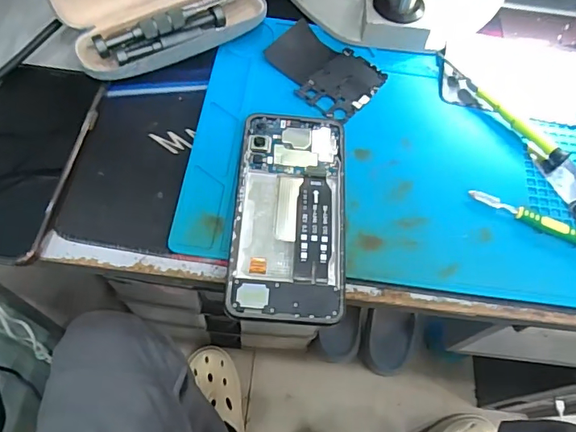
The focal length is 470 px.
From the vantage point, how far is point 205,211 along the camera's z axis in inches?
13.18

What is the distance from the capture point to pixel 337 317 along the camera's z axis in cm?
29.8

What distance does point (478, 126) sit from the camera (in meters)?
0.381

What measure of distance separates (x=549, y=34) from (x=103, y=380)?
1.755 feet

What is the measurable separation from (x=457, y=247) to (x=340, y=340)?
2.083 feet

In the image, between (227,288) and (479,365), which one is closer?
(227,288)

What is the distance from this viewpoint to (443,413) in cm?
96.9

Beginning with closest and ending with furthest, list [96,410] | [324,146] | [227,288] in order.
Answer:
1. [227,288]
2. [324,146]
3. [96,410]

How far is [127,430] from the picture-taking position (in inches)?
17.16

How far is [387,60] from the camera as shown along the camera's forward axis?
15.99 inches

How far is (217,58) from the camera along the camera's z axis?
39.4 cm

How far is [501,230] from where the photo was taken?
343 mm

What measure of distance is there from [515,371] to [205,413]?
1.937 feet

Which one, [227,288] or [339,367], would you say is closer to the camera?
[227,288]

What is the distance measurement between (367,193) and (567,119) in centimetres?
18.6

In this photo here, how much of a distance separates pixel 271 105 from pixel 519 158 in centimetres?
19.9

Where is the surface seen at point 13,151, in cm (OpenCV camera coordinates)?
(-24.6, -5.8, 42.5)

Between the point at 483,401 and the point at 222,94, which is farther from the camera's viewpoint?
the point at 483,401

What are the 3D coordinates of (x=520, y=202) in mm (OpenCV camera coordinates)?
(173, -10, 352)

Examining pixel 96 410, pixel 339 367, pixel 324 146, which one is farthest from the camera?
pixel 339 367

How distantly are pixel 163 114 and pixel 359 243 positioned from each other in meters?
0.181

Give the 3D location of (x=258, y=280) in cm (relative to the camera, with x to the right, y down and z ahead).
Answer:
(-1.9, 4.1, 30.7)

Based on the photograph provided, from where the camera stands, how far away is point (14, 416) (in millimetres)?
594
